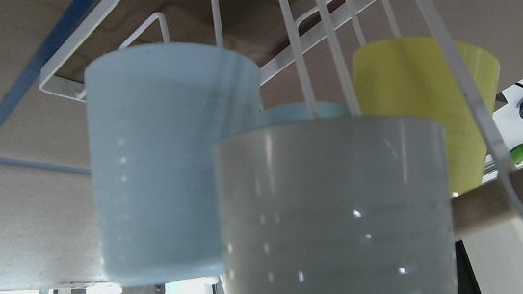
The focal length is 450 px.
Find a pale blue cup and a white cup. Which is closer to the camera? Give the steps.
Pale blue cup: pixel (164, 101), depth: about 16.4 cm
White cup: pixel (335, 218), depth: about 10.3 cm
Depths: 10.3 < 16.4
Closer to the camera: white cup
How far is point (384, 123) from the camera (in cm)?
10.8
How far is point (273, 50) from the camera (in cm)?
32.9
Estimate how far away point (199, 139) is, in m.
0.165
